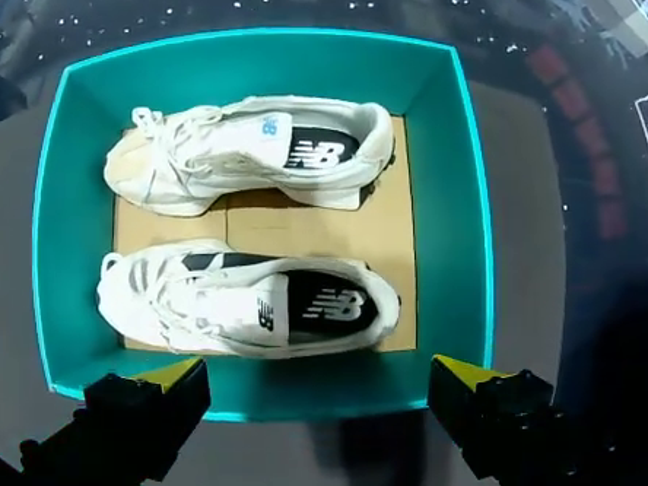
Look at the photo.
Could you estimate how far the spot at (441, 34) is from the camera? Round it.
39 centimetres or so.
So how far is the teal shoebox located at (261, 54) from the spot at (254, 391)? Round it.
Approximately 28 centimetres.
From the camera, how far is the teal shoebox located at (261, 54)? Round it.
23 centimetres, roughly.
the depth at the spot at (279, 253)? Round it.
It's 33 centimetres away.
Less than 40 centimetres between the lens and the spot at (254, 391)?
yes
